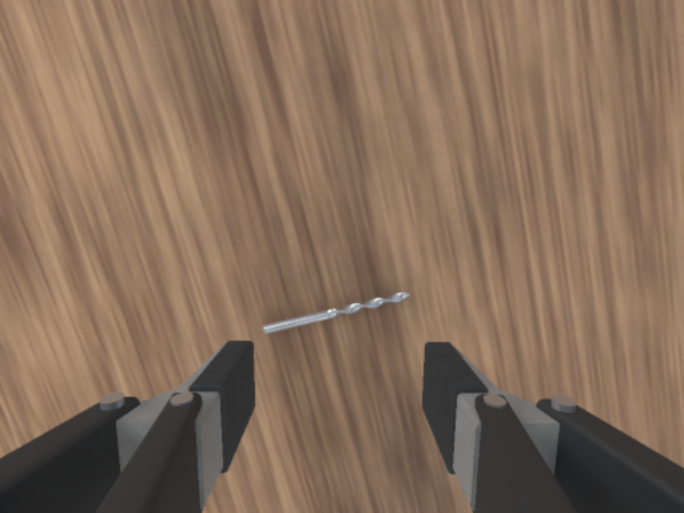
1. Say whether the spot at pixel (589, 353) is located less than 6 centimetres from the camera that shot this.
nope
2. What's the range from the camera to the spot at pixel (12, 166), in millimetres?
It's roughly 137 millimetres from the lens.
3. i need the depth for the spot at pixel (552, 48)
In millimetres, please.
It's 130 millimetres away.
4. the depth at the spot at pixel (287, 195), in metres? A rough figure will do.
I'd say 0.14 metres.
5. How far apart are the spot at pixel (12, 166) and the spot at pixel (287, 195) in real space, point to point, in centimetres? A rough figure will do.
About 11 centimetres apart.
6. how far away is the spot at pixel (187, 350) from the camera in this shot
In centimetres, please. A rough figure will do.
That's 15 centimetres.
